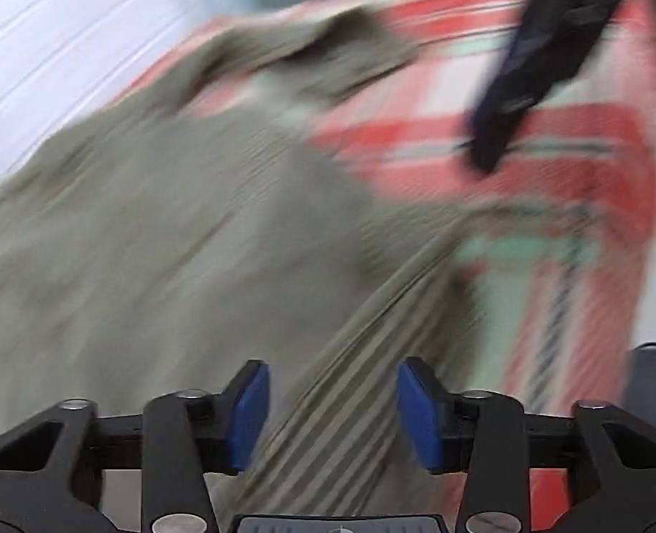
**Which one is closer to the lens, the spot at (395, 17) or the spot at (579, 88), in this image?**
the spot at (579, 88)

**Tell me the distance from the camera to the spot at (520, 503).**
roughly 6.3 cm

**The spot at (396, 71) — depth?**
roughly 37.2 cm

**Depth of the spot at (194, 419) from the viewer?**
roughly 9.4 cm

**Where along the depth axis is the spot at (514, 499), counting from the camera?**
roughly 6.4 cm

